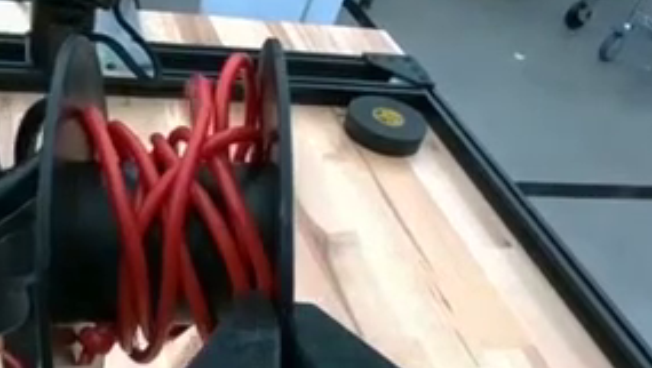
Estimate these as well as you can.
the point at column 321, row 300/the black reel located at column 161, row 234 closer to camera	The black reel located at column 161, row 234
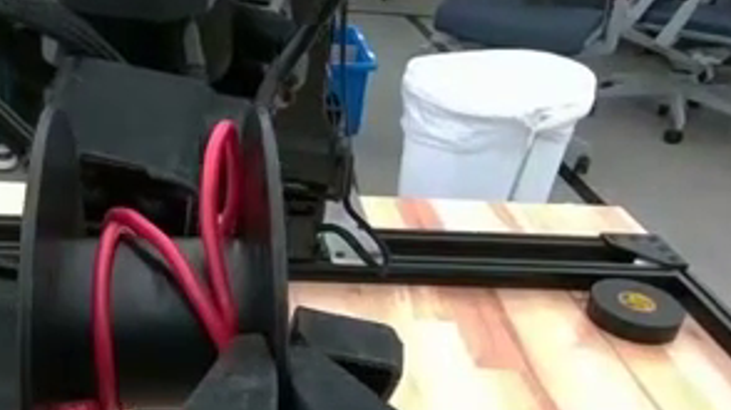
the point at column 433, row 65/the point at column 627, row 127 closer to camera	The point at column 433, row 65
